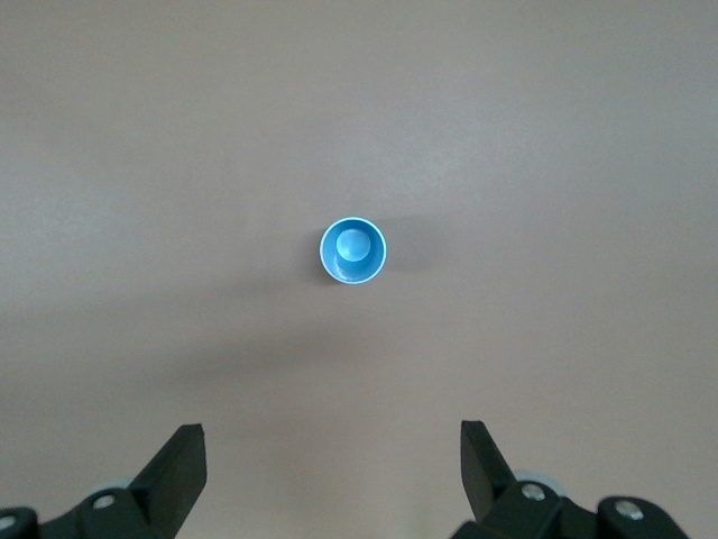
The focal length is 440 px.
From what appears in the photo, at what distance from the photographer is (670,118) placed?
58.3 cm

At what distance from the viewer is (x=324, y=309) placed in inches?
24.71

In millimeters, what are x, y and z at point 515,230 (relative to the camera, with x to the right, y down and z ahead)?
(215, -57, 607)

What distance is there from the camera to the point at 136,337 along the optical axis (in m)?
0.633

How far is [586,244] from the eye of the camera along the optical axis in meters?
0.608

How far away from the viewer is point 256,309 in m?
0.628

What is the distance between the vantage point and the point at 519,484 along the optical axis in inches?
4.22

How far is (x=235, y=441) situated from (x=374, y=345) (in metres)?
0.259

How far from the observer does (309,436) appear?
0.652 m

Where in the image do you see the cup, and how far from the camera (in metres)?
(353,252), 0.608 metres

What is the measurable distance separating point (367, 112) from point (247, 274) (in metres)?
0.280

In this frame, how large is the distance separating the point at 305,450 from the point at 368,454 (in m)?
0.095

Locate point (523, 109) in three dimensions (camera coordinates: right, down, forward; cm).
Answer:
(21.8, -21.9, 58.4)

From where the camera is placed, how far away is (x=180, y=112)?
0.590 m

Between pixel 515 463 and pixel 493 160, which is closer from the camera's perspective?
pixel 493 160

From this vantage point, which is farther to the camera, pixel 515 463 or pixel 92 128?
pixel 515 463

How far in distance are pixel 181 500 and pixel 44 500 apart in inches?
29.53
